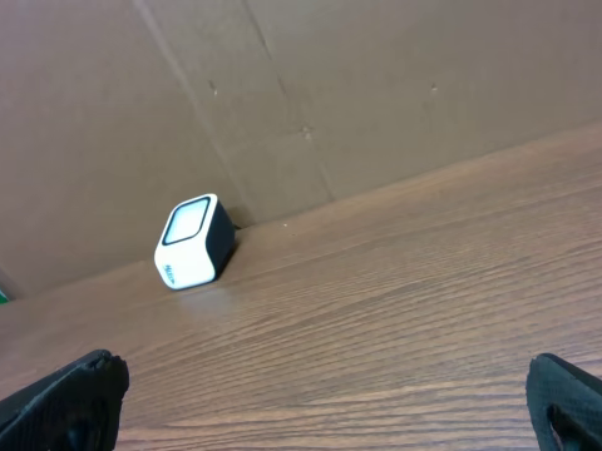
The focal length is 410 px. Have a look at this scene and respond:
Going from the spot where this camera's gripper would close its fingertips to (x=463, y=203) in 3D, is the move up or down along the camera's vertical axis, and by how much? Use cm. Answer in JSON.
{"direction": "up", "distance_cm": 6.1}

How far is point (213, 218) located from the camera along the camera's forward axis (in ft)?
1.986

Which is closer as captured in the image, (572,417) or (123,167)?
(572,417)

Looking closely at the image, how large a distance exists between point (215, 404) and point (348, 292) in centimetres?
16.5

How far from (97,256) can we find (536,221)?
2.553ft

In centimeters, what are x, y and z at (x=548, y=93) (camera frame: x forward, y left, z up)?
(50.7, -32.6, 17.5)

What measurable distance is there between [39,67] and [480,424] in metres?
0.750

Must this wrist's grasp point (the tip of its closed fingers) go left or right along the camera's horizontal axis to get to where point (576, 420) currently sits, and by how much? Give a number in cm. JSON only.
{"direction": "right", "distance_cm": 4.5}

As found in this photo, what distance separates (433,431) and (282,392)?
0.135m

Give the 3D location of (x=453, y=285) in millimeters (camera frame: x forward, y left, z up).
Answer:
(365, -141, -55)

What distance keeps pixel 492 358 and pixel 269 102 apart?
1.507 ft

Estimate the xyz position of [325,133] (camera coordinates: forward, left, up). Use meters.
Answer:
(0.604, -0.038, 0.137)

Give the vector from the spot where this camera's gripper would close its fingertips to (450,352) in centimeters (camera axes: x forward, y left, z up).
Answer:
(20.9, -10.8, -6.3)

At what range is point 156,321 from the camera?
0.560 m

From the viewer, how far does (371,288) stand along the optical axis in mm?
415

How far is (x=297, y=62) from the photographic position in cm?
56.1

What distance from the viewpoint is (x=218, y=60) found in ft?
1.918

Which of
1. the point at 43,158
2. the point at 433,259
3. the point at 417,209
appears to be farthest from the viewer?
the point at 43,158

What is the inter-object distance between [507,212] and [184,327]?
15.79 inches

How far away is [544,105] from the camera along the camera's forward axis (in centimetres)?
51.6

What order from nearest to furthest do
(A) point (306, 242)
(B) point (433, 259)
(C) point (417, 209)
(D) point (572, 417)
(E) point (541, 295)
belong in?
(D) point (572, 417) → (E) point (541, 295) → (B) point (433, 259) → (C) point (417, 209) → (A) point (306, 242)

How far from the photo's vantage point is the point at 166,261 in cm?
58.7

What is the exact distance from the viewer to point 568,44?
47.5 cm

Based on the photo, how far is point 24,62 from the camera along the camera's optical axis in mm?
652

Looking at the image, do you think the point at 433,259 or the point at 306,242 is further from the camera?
the point at 306,242

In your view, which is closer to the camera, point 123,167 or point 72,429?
point 72,429

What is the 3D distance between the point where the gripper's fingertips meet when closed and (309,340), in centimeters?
30.3
